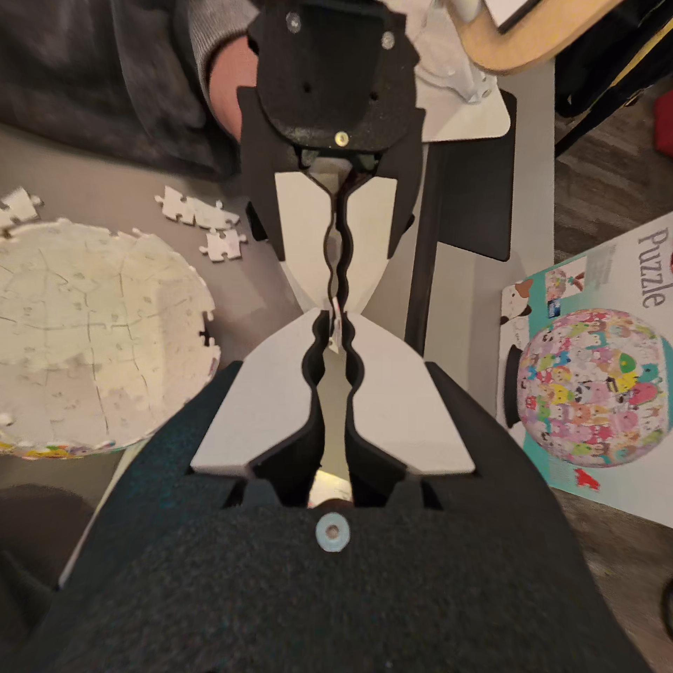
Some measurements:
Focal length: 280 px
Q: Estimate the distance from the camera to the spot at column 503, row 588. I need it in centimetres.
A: About 4.3 centimetres
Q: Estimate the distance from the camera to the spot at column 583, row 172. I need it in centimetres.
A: About 139.9 centimetres
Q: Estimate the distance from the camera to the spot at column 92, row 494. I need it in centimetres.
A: About 20.4 centimetres
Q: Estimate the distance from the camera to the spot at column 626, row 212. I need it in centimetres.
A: About 141.4 centimetres
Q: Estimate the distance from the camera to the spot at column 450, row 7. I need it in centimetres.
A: About 21.7 centimetres
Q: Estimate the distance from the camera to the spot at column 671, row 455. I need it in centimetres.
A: About 16.1 centimetres
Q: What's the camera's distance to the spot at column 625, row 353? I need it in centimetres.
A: About 19.3 centimetres
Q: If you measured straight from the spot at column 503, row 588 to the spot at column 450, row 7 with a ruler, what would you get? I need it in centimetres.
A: About 34.4 centimetres
